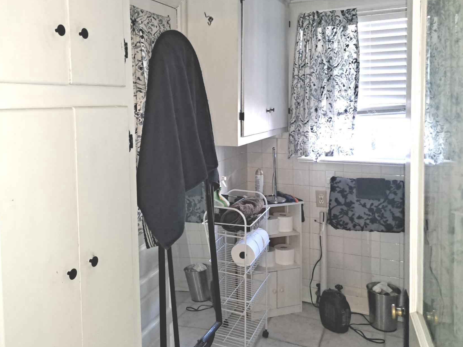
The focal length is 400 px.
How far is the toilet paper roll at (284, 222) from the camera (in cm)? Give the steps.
Opposite edges: (274, 215), (291, 216)
Actual span ~ 12.2 cm
Span in pixels = sqrt((291 - 274)**2 + (216 - 215)**2) = 17 px
Distance from the camera = focal length * actual span / span in pixels = 400 * 12.2 / 17 = 287.1 cm
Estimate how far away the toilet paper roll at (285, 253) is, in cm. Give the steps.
Opposite edges: (284, 243), (284, 265)
Actual span ~ 14.7 cm
Span in pixels = 265 - 243 = 22 px
Distance from the camera = focal length * actual span / span in pixels = 400 * 14.7 / 22 = 267.3 cm
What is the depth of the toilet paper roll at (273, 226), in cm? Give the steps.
Opposite edges: (272, 215), (272, 234)
Actual span ~ 12.8 cm
Span in pixels = 234 - 215 = 19 px
Distance from the camera = focal length * actual span / span in pixels = 400 * 12.8 / 19 = 269.5 cm
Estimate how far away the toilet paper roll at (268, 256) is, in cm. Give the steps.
Opposite edges: (268, 246), (268, 267)
Actual span ~ 14.7 cm
Span in pixels = 267 - 246 = 21 px
Distance from the camera = focal length * actual span / span in pixels = 400 * 14.7 / 21 = 280.0 cm
